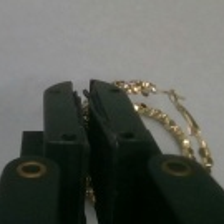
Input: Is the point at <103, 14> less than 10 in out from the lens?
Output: Yes
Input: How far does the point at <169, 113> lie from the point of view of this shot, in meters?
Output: 0.141 m
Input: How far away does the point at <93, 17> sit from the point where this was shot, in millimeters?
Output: 151 mm
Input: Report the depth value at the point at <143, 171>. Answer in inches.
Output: 3.1 in
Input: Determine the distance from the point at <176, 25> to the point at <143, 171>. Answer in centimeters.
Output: 9.8 cm
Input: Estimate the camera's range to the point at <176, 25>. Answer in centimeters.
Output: 16.1 cm
